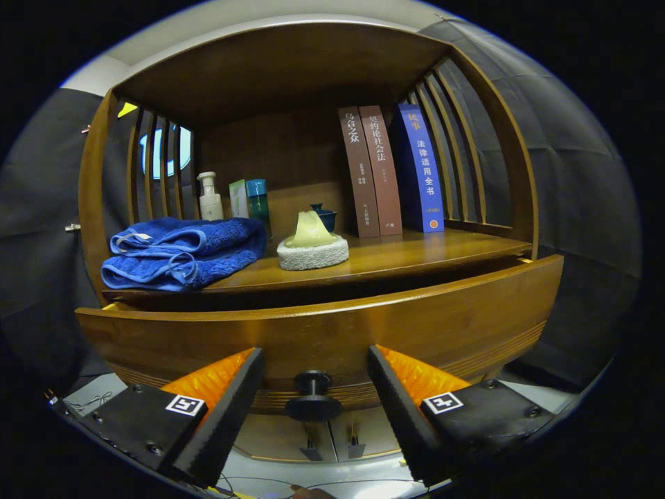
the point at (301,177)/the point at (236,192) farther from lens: point at (301,177)
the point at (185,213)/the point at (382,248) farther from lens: point at (185,213)
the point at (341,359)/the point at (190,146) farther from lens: point at (190,146)
